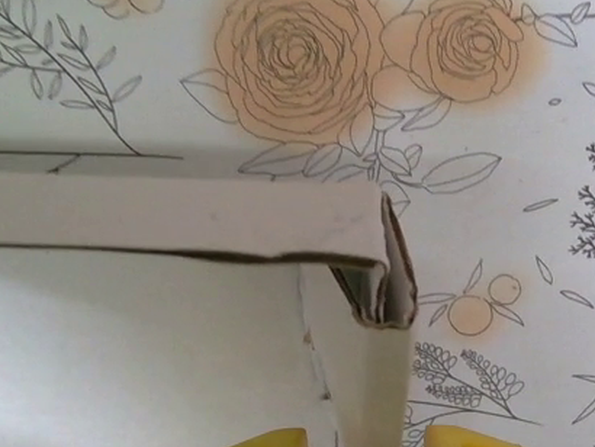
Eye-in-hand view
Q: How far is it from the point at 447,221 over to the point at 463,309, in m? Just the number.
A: 0.023
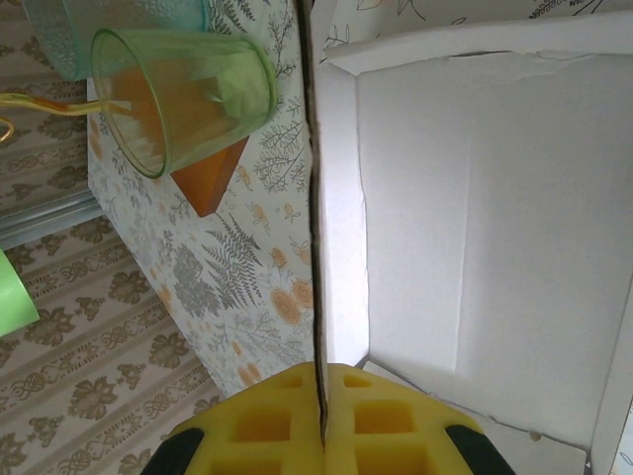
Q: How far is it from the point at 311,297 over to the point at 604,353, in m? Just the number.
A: 0.213
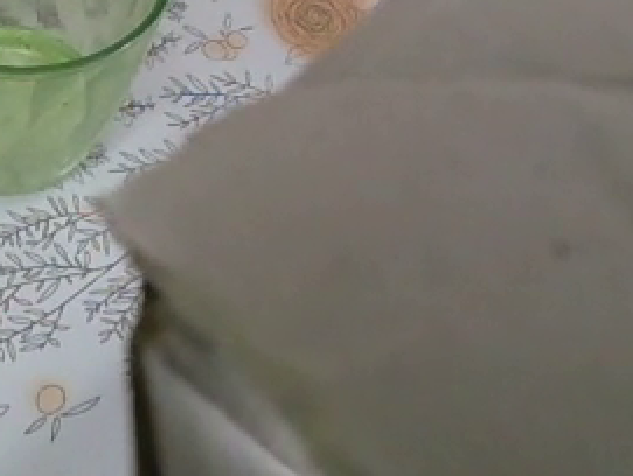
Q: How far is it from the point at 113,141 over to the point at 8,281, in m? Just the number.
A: 0.060
